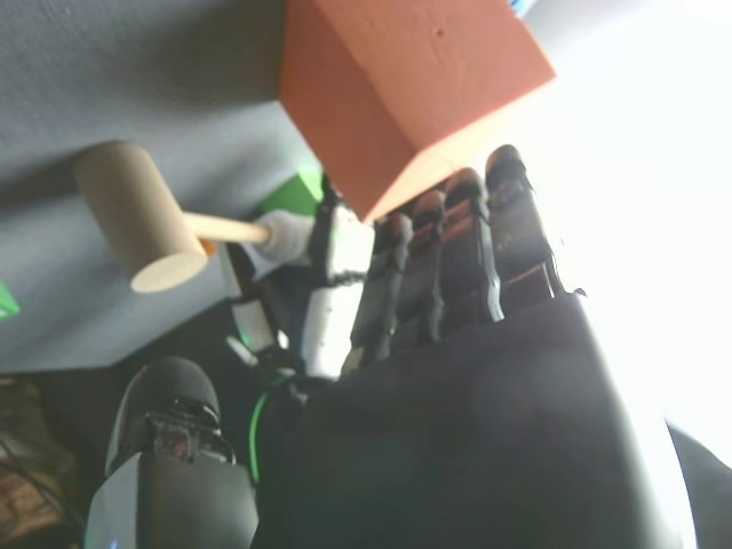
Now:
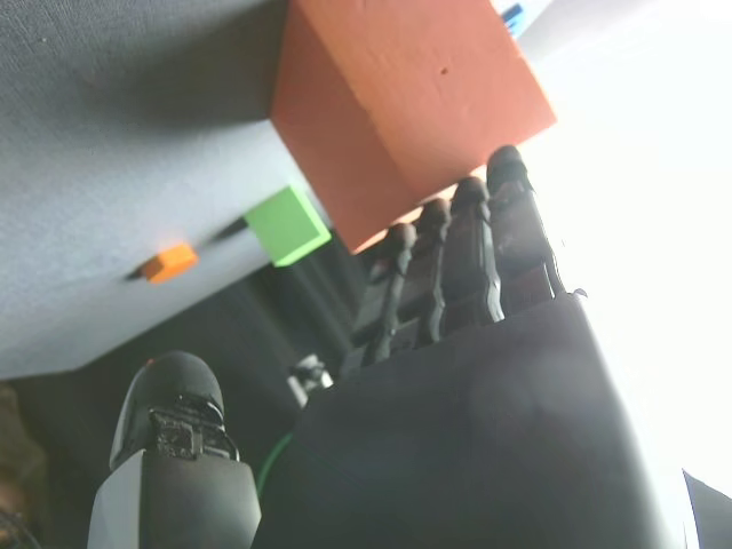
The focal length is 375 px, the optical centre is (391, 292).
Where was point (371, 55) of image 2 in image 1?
[367, 20]
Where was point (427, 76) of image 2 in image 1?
[422, 37]
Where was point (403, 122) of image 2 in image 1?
[400, 81]
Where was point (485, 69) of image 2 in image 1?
[480, 29]
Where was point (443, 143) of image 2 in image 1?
[440, 99]
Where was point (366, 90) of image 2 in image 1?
[364, 53]
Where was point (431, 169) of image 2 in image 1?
[429, 124]
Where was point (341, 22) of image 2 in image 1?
out of view
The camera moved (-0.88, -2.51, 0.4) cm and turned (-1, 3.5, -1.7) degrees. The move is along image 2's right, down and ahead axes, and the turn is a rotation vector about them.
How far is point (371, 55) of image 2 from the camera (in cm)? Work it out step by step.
Match in image 1: (367, 20)
Lens distortion: small
With the camera's turn undone = (367, 20) rotated by (1, -3.5, 1.7) degrees = (352, 7)
Shift in y = 7 - 55 = -48 px
Pixels from centre = 7 - 292 = -285 px
Depth = (focal length * move down - pixels from centre * move ahead) / shift = (375 * (-2.51) - (-285) * 0.4) / (-48) = (-941.25 - (-114)) / (-48) = -827.25 / (-48) = 17.2 cm
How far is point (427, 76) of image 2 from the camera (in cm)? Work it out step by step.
Match in image 1: (422, 37)
Lens distortion: small
With the camera's turn undone = (422, 37) rotated by (1, -3.5, 1.7) degrees = (407, 29)
Shift in y = 29 - 76 = -47 px
Pixels from centre = 29 - 292 = -263 px
Depth = (focal length * move down - pixels from centre * move ahead) / shift = (375 * (-2.51) - (-263) * 0.4) / (-47) = (-941.25 - (-105.2)) / (-47) = -836.05 / (-47) = 17.8 cm
